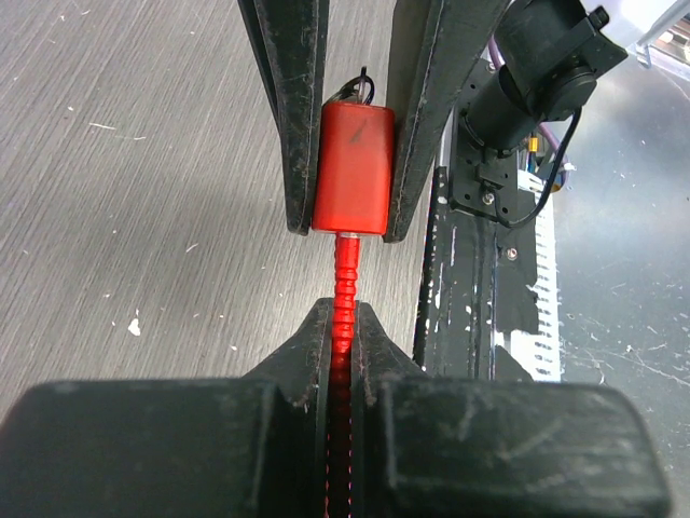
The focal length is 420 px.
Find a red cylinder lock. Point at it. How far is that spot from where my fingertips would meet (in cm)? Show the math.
Where the fingertips would meet: pixel (338, 309), depth: about 14.9 cm
Red cylinder lock: pixel (356, 161), depth: about 9.9 cm
Ahead = object depth - fingertip depth = 9.9 - 14.9 = -5.0 cm
Right of the fingertips: about 0.5 cm
Down from the fingertips: about -4.0 cm
Total distance = sqrt(ahead^2 + right^2 + down^2) = sqrt((-5.0)^2 + 0.5^2 + (-4.0)^2) = 6.4 cm
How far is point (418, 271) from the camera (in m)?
0.348
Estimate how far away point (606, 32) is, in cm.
28.4
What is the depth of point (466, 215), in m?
0.386
